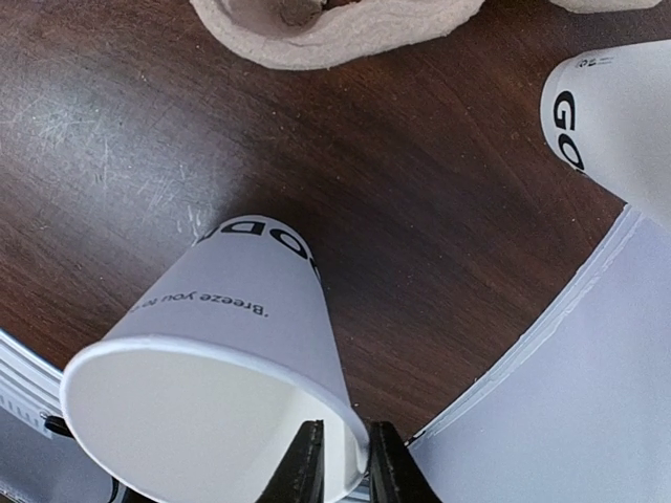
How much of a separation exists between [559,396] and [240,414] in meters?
0.220

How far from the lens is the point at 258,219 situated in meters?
0.161

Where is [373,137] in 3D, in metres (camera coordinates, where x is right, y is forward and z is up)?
(0.015, 0.155, 0.050)

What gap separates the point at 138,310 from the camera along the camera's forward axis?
0.076 m

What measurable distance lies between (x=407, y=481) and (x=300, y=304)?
0.057 m

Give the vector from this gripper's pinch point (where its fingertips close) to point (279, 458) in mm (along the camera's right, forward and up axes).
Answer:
(-24, 22, -23)

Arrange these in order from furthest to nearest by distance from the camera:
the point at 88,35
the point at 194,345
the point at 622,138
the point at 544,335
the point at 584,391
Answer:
the point at 544,335 > the point at 584,391 > the point at 88,35 > the point at 622,138 > the point at 194,345

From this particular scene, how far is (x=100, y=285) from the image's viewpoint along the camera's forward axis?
17.6 centimetres

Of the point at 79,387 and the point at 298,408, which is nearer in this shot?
the point at 79,387

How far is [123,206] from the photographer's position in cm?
15.9

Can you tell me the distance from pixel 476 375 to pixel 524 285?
0.245 ft

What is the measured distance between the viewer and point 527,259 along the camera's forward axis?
7.44 inches

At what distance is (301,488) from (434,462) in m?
0.291

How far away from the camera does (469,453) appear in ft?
0.852

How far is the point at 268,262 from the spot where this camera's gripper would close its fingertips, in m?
0.061

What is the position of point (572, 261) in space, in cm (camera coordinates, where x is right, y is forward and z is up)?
(14.7, 19.3, -0.8)

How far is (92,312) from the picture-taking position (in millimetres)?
184

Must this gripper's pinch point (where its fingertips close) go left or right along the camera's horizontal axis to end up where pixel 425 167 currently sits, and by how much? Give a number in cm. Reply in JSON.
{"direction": "right", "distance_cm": 3.8}

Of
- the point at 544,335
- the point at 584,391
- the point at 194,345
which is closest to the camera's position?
the point at 194,345

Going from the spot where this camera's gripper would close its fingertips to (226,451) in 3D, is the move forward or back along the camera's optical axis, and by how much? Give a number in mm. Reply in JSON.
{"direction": "forward", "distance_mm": 24}

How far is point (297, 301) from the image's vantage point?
0.334ft

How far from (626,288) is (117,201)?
32.4 cm

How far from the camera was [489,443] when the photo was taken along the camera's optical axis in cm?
24.7

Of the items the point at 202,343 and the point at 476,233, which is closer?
the point at 202,343

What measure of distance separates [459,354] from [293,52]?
197 millimetres

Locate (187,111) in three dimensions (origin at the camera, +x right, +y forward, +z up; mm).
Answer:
(-70, 143, 62)

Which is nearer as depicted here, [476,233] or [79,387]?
[79,387]
